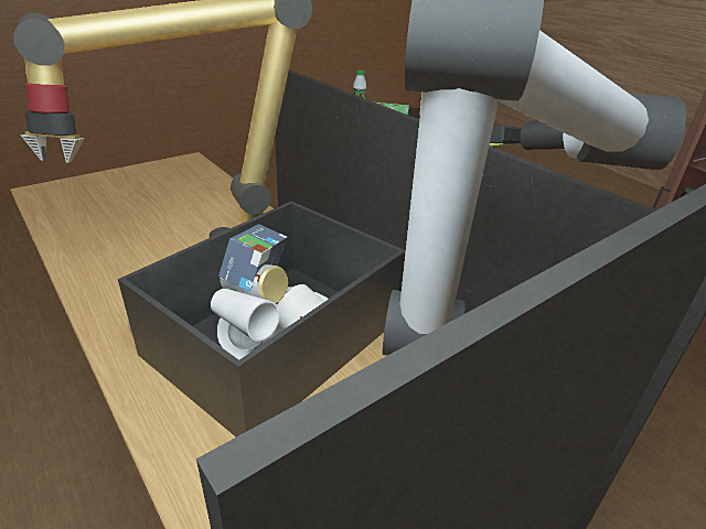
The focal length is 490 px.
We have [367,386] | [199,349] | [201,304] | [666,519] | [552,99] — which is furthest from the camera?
[666,519]

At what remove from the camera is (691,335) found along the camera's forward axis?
90.9 centimetres

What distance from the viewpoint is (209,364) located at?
0.715m

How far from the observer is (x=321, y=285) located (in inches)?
43.36

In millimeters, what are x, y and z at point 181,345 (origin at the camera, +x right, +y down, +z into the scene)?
(-261, 123, 752)

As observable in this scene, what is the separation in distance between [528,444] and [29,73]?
920mm

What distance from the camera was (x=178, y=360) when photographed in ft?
2.582

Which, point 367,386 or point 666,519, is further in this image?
point 666,519

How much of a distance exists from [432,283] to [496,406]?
0.257 m

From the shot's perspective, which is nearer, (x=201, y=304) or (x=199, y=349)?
(x=199, y=349)

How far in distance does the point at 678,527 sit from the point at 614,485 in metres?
0.183

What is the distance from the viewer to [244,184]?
1.058 meters

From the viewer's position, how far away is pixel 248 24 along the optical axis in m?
0.906

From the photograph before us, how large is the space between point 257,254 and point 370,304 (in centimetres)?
22.0

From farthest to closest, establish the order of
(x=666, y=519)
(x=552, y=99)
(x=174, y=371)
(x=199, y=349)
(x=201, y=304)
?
(x=666, y=519), (x=201, y=304), (x=174, y=371), (x=199, y=349), (x=552, y=99)

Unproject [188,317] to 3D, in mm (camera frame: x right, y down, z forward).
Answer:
(-318, 103, 953)

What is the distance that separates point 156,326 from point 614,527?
1.409 metres

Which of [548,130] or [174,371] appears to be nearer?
[548,130]

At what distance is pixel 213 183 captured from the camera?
1.534 m

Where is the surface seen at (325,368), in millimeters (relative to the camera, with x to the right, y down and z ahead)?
(-47, 180, 851)

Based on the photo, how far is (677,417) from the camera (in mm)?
1776

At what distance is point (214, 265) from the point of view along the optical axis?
0.955 m

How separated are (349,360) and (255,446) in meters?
0.708
